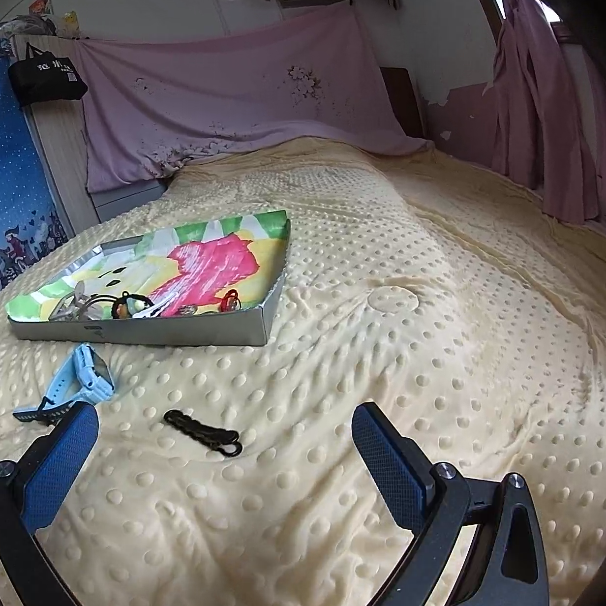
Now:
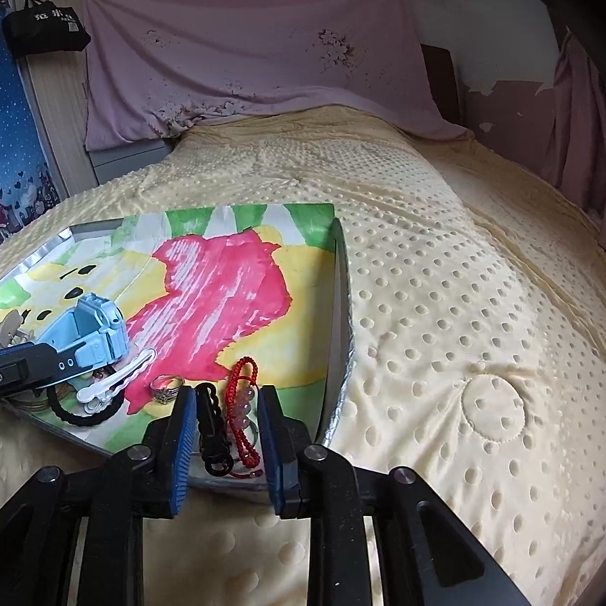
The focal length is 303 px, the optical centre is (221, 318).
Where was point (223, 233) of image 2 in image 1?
[214, 238]
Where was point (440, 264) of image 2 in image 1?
[362, 237]
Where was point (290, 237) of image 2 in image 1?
[258, 235]
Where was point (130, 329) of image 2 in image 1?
[159, 292]
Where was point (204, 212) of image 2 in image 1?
[201, 225]
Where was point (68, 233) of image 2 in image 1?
[99, 249]
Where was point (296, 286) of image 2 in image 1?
[262, 259]
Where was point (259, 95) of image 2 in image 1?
[239, 134]
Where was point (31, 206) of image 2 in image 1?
[44, 242]
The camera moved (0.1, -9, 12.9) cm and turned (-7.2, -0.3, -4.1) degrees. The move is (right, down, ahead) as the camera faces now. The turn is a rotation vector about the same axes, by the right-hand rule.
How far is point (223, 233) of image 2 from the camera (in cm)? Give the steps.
Match in image 1: (214, 238)
Lens distortion: small
Without the rotation = (214, 238) rotated by (7.2, 0.3, 4.1) degrees = (223, 195)
Shift in y = 195 - 233 = -38 px
Pixels from centre = 195 - 318 = -123 px
Depth = (focal length * move down - pixels from centre * move ahead) / shift = (303 * (-9) - (-123) * 12.9) / (-38) = (-2727 - (-1586.7)) / (-38) = -1140.3 / (-38) = 30.0 cm
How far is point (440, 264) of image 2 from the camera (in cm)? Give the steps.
Match in image 1: (362, 237)
Lens distortion: too large to triangulate
Depth by eye ≈ 21.7 cm
